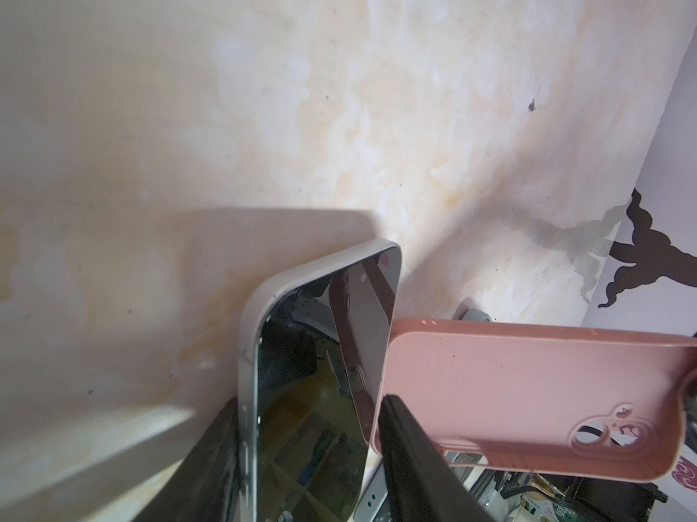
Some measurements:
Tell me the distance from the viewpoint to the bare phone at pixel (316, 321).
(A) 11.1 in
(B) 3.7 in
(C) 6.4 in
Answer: (B) 3.7 in
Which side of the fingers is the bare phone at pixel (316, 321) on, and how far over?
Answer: 0.1 in right
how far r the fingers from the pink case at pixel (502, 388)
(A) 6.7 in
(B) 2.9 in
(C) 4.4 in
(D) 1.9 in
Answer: (C) 4.4 in
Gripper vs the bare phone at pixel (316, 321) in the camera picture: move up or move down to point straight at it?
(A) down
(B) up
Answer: (B) up
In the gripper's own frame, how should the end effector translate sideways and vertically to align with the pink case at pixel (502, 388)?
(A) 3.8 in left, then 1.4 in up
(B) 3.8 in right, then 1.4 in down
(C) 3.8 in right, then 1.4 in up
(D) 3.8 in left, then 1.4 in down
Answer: (B) 3.8 in right, then 1.4 in down
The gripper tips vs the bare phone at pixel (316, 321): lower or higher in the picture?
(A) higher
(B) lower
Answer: (B) lower
